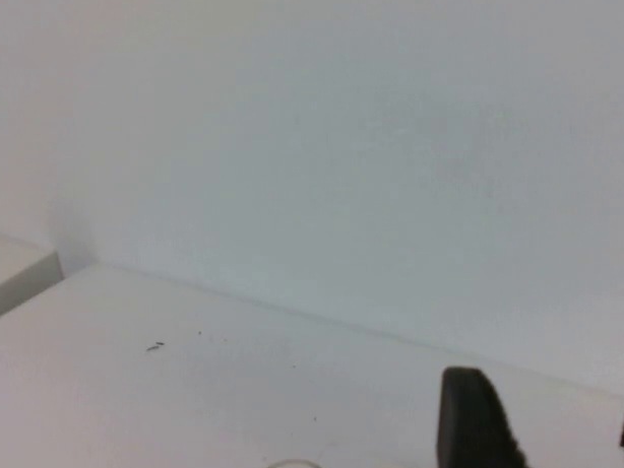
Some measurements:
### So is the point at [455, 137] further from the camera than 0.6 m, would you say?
no

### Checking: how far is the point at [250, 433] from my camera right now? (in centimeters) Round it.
Depth: 39 cm.

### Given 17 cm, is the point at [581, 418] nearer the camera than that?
no

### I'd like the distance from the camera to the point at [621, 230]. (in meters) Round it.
Roughly 0.38 m from the viewpoint.

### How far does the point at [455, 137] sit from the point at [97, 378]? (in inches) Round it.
Around 12 in, point to point.

